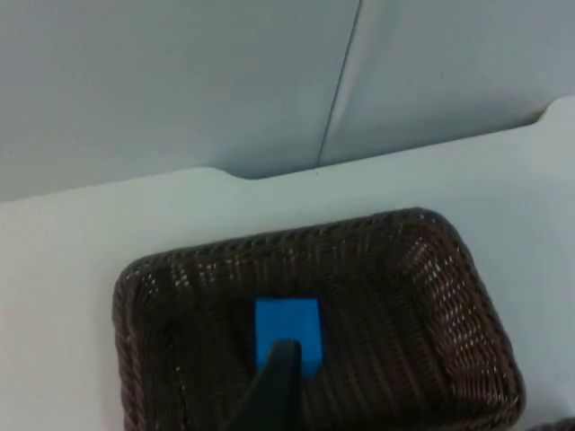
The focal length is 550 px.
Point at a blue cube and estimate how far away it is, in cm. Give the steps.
Pixel: (286, 328)
Edges: (255, 337), (321, 337)
Size in the image = 321 − 255 = 66 px
True size ≈ 5.0 cm
Distance from the camera = focal length × true size / size in the image = 550 × 5.0 / 66 = 41.7 cm
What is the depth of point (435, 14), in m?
0.464
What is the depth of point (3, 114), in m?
0.420
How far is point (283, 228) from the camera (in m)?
0.539
